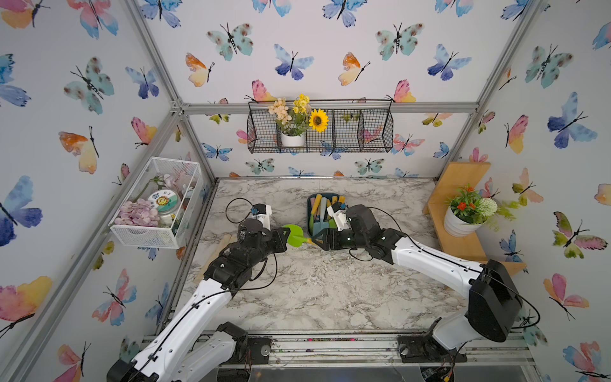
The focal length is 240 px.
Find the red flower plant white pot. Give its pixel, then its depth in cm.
(465, 213), 83.2 cm
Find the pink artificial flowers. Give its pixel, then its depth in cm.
(140, 212), 60.8 cm
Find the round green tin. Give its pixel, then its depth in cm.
(165, 201), 66.7 cm
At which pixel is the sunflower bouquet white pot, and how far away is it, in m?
(294, 118), 0.880 m
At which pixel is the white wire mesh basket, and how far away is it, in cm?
(159, 208), 65.2 cm
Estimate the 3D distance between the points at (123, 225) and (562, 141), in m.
1.152
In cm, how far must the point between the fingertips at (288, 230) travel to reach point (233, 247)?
22.8
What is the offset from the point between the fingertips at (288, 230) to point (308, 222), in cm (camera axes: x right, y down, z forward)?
5.6, -0.3, 23.0
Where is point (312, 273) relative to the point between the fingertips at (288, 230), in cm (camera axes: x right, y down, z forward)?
7.6, 18.5, 15.3
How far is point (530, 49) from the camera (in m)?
0.738
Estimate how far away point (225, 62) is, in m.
0.843
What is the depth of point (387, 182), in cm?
122.7
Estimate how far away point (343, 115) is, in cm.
96.3
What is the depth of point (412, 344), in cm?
75.5
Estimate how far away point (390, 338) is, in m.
0.787
